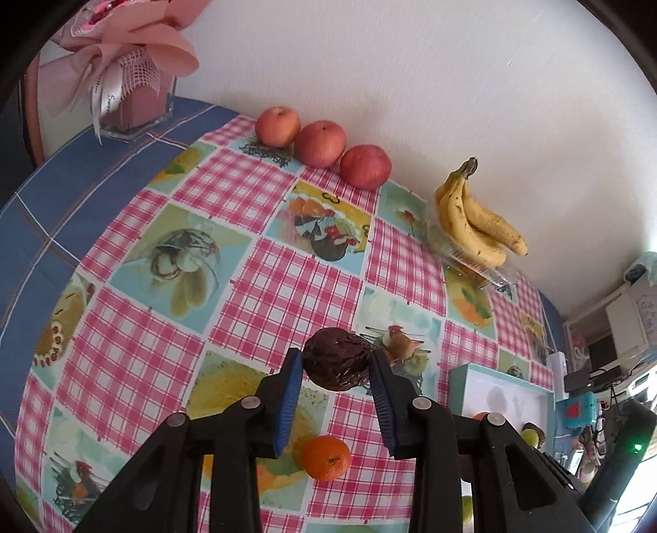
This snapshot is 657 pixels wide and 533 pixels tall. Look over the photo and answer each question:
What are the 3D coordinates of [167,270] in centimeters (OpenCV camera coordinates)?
(-15.5, -1.7, 20.0)

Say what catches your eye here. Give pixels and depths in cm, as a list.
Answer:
- pink checked tablecloth (255, 312): 21.9 cm

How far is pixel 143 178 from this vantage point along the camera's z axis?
8.98 inches

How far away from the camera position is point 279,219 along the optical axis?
0.273 metres

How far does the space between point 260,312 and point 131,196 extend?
21.6 centimetres

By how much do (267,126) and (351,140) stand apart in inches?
6.00

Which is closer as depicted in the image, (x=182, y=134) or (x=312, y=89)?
(x=182, y=134)

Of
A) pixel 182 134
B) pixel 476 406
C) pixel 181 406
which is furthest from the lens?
pixel 182 134

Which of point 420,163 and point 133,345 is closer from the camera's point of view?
point 133,345

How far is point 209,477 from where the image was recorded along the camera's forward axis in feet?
0.446

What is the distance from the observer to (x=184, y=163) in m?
0.259

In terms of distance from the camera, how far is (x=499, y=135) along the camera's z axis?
30.1 cm

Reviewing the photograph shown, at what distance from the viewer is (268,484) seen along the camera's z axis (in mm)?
152

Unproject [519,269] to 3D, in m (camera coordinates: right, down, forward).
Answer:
(0.458, -0.047, 0.496)

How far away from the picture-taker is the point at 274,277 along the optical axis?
24.2cm

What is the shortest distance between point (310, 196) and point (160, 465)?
0.315 m

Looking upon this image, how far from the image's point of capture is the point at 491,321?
1.120 feet

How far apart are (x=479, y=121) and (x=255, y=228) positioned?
0.392 metres
